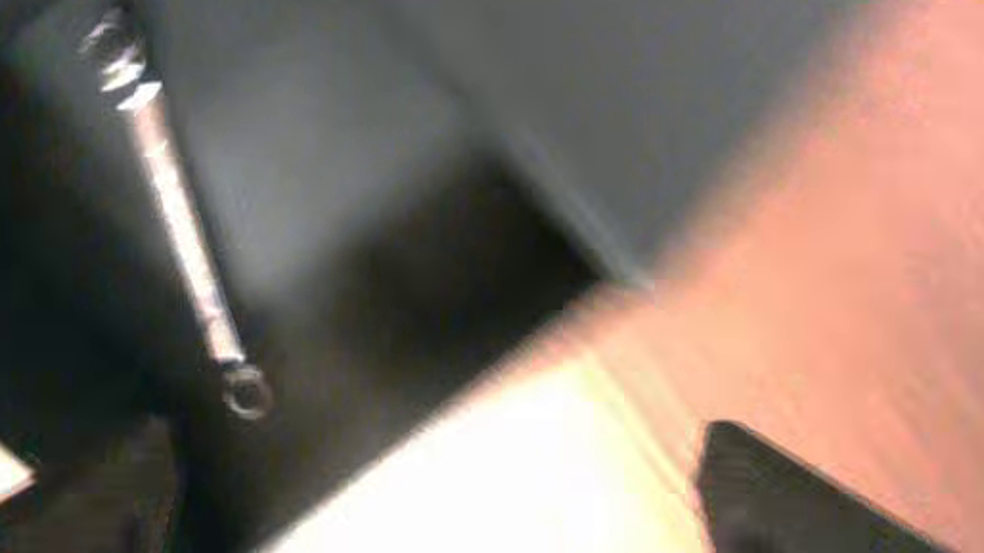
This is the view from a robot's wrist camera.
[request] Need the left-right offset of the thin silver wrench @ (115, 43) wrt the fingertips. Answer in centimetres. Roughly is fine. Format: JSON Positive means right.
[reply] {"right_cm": -12}
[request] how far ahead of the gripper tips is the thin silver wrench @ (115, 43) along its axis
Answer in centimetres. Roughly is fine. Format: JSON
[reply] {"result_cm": 17}
